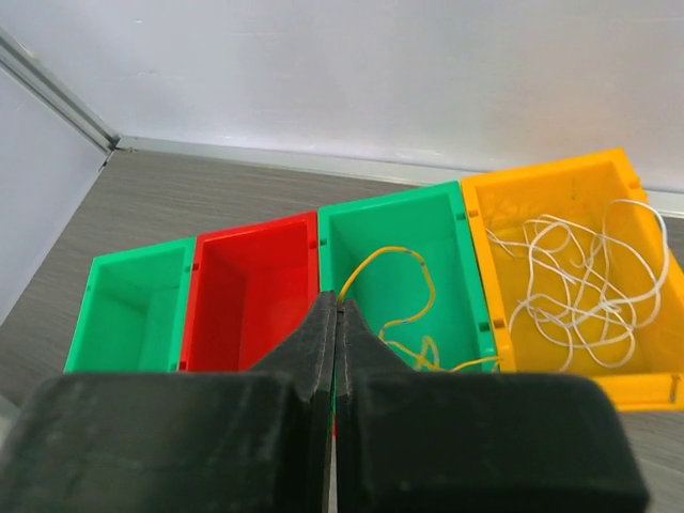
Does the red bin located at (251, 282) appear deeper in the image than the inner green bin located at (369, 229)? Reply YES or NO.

YES.

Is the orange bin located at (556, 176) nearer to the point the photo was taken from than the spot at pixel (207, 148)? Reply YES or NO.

YES.

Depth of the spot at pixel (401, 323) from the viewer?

The spot at pixel (401, 323) sits about 37.2 cm away.

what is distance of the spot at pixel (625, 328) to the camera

31.3 cm.

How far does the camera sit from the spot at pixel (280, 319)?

Estimated at 41.2 cm.

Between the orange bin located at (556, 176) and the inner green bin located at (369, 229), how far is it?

About 15.2 cm, straight-line.

